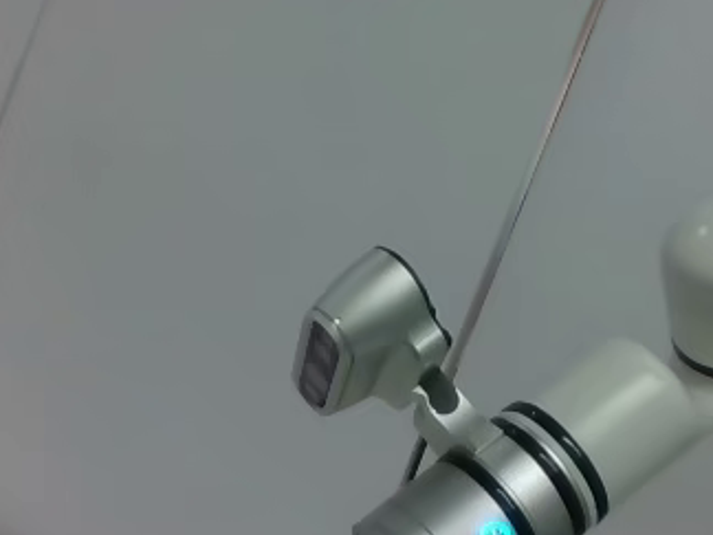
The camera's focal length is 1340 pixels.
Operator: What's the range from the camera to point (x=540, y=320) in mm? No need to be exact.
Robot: 837
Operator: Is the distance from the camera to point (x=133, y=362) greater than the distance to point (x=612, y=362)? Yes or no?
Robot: Yes.
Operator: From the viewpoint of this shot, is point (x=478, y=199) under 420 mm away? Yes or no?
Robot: No.
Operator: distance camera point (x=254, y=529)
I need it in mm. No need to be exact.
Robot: 873
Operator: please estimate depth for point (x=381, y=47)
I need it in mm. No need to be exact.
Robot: 877
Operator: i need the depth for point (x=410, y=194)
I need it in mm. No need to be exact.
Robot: 864
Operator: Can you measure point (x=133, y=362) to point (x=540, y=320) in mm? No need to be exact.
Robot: 276
